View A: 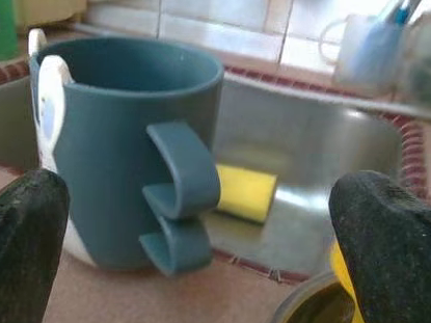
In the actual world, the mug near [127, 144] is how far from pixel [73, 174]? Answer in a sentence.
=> In the real scene, the mug near [127, 144] and pixel [73, 174] are separated by 2.8 centimeters, point to point.
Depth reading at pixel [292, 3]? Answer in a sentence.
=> The distance from the camera to pixel [292, 3] is 55.1 centimeters.
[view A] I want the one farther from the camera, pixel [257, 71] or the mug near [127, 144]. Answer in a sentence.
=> Checking pixel [257, 71] against the mug near [127, 144], the farther from the camera turns out to be pixel [257, 71].
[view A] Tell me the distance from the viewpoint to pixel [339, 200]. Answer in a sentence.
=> Pixel [339, 200] is at a depth of 10.1 centimeters.
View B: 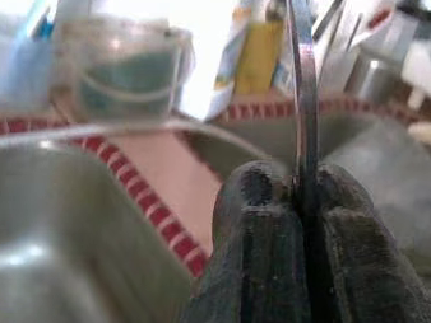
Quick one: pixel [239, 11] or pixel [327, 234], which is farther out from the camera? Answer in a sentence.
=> Measured from the camera, the farther of pixel [327, 234] and pixel [239, 11] is pixel [239, 11].
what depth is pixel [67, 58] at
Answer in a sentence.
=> The z-distance from the camera to pixel [67, 58] is 47.5 centimeters.
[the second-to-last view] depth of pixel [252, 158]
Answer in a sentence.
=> The camera's distance to pixel [252, 158] comes out to 55.3 centimeters.
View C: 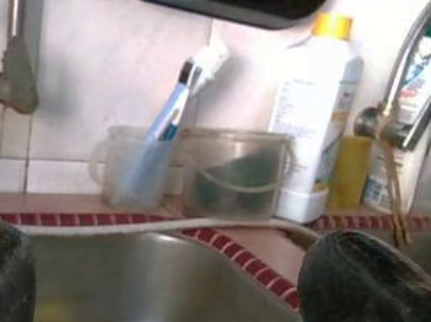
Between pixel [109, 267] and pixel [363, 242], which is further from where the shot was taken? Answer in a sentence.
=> Between pixel [363, 242] and pixel [109, 267], the greater distance from the camera belongs to pixel [109, 267].
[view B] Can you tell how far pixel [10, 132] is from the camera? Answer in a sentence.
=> The distance from the camera to pixel [10, 132] is 47.7 centimeters.
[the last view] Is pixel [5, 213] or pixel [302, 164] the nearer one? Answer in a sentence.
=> Between pixel [302, 164] and pixel [5, 213], the nearer to the camera turns out to be pixel [5, 213].
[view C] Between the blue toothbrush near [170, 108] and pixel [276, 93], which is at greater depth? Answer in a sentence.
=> Of the blue toothbrush near [170, 108] and pixel [276, 93], the one sitting further away is pixel [276, 93].
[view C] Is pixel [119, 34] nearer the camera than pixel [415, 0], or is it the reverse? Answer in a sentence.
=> Of pixel [119, 34] and pixel [415, 0], the one in front from the camera's view is pixel [119, 34].
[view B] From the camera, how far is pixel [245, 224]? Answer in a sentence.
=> The camera is separated from pixel [245, 224] by 7.1 centimeters.
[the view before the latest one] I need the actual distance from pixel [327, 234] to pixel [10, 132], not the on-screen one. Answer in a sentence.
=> The actual distance between pixel [327, 234] and pixel [10, 132] is close to 45.4 centimeters.
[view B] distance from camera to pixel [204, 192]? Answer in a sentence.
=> The estimated depth of pixel [204, 192] from the camera is 46.1 centimeters.
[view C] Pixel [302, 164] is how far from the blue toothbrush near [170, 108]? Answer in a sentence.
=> The 3D distance between the blue toothbrush near [170, 108] and pixel [302, 164] comes to 17.0 centimeters.
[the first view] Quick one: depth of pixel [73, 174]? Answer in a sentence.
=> From where the picture was taken, pixel [73, 174] is about 15.7 centimeters away.
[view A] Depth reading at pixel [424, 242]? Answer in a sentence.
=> Pixel [424, 242] appears at a camera distance of 7.2 centimeters.
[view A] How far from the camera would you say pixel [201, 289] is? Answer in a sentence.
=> The photo places pixel [201, 289] at a depth of 19.2 centimeters.
